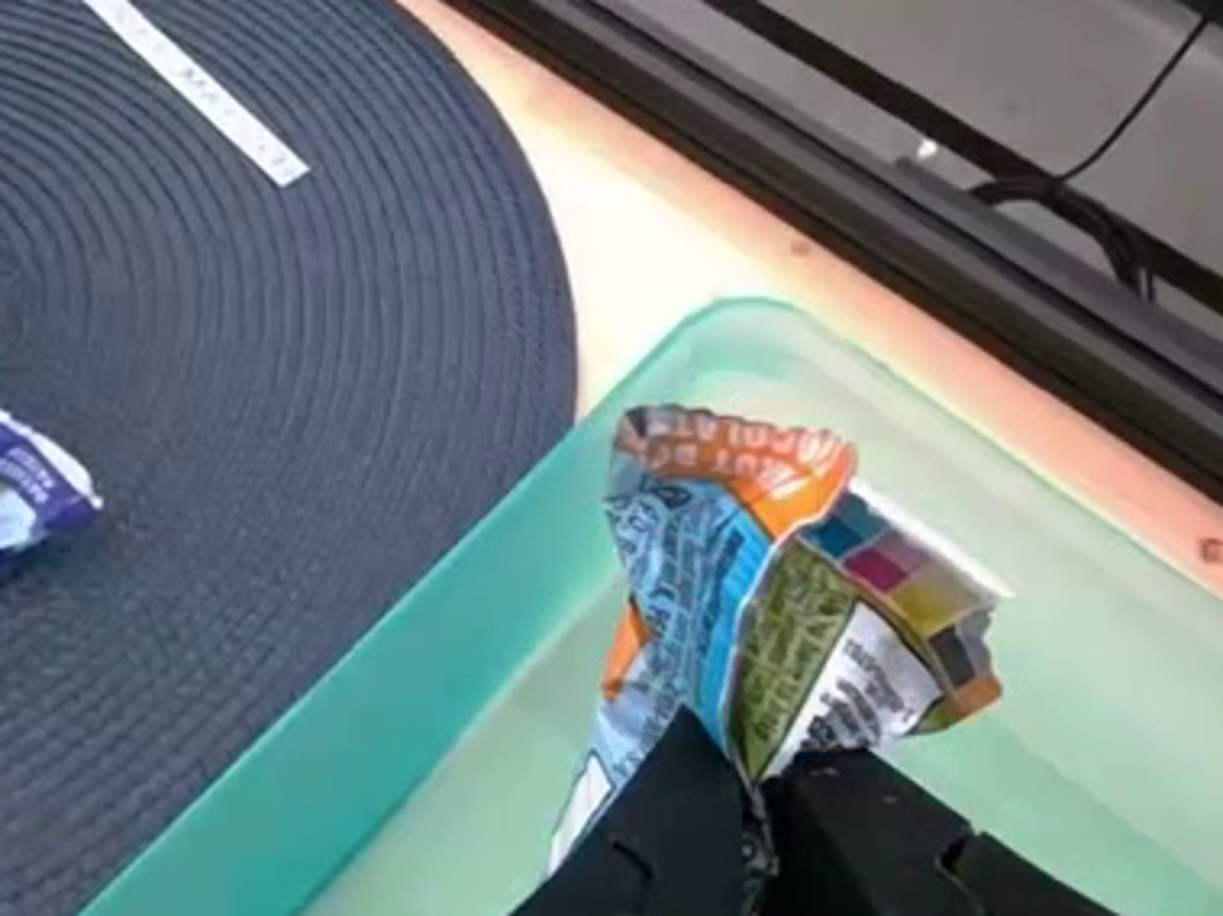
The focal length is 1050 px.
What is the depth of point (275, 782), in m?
0.16
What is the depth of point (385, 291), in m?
0.27
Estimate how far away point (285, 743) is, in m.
0.16
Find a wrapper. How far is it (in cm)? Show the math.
Position in the image: (808, 617)
Opposite edges: (610, 663), (963, 718)
Apparent size = √((963 - 610)² + (718 - 663)²) = 357 px
Real size ≈ 3.5 cm
Depth = focal length · real size / apparent size = 1050 · 3.5 / 357 = 10.3 cm
